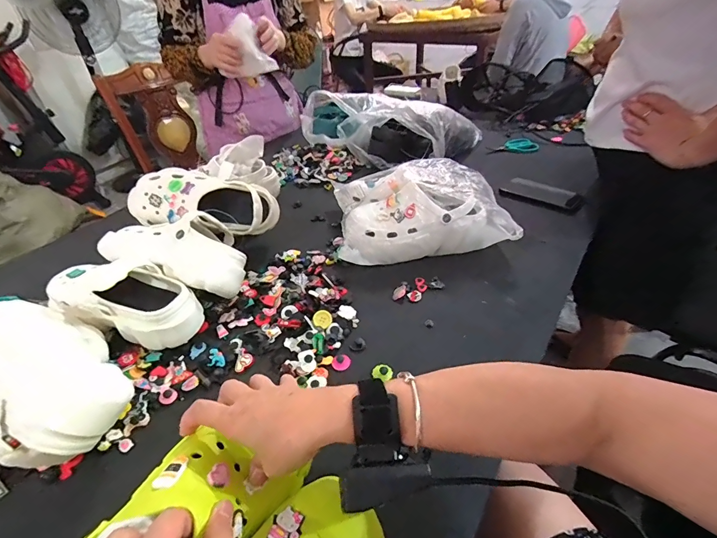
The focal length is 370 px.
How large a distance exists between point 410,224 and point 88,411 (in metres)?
0.515

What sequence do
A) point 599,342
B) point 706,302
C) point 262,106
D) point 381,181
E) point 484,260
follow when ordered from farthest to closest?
point 262,106 → point 599,342 → point 706,302 → point 381,181 → point 484,260

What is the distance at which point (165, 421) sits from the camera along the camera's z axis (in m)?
0.476

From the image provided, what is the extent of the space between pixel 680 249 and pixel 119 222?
3.970 feet

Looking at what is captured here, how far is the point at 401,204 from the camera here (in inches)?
25.97

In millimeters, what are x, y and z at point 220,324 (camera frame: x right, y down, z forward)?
(-218, 87, 588)

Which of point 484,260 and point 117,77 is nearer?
point 484,260

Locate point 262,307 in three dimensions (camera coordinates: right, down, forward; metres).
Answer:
(-0.157, 0.063, 0.612)

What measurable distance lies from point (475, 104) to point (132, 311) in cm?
127.7

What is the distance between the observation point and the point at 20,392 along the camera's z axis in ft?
1.319

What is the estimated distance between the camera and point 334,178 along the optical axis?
97.0cm

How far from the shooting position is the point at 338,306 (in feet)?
1.972

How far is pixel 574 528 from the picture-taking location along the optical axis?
492 mm

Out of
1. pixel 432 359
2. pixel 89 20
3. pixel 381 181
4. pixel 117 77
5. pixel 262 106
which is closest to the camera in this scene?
pixel 432 359

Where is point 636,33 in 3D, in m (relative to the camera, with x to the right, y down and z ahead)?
(0.427, -0.362, 0.573)

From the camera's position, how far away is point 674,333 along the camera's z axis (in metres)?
0.909

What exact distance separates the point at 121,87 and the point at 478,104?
54.98 inches

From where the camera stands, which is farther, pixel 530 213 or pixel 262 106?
pixel 262 106

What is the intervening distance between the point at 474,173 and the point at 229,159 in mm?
537

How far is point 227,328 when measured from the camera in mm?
583

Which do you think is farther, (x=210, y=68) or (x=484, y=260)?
(x=210, y=68)

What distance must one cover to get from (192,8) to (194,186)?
2.414 feet

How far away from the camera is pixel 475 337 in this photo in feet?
1.826
